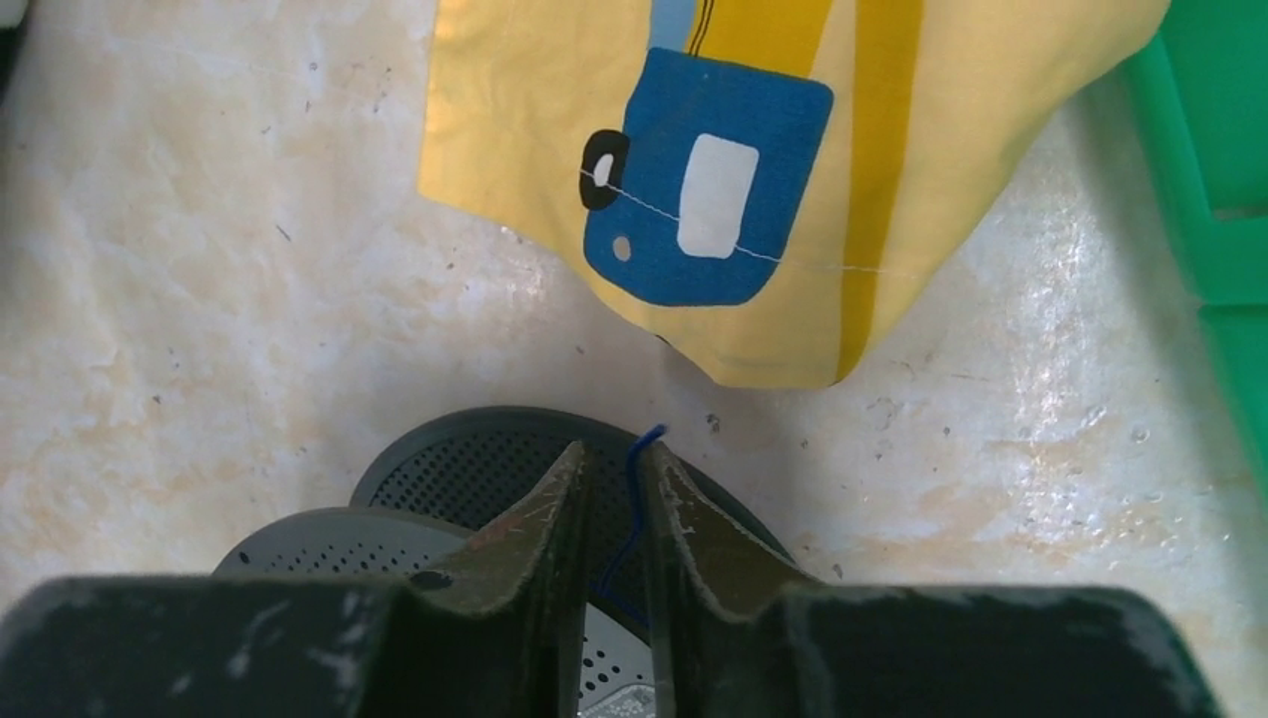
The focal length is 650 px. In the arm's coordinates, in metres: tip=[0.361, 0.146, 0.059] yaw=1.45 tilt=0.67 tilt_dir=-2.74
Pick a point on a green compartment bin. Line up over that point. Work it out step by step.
Green compartment bin: at (1195, 74)
Where the gripper would land: (672, 394)
Gap right in the image ≈ 0.093 m
Gap up in the image ≈ 0.079 m
Image right, in the arm's axes = (cos(yaw), sin(yaw)) = (cos(1.45), sin(1.45)) = (0.121, 0.993)
Image up, in the arm's axes = (-sin(yaw), cos(yaw)) = (-0.993, 0.121)
Move = gap right × image right + gap up × image up = 0.093 × (0.121, 0.993) + 0.079 × (-0.993, 0.121) = (-0.067, 0.102) m
Goal = tip + move = (0.361, 0.146) + (-0.067, 0.102) = (0.294, 0.248) m
Distance to move = √((-0.067)² + 0.102²) = 0.122 m
Lined up to begin with (within 0.02 m)? 0.122 ≥ 0.02, so no
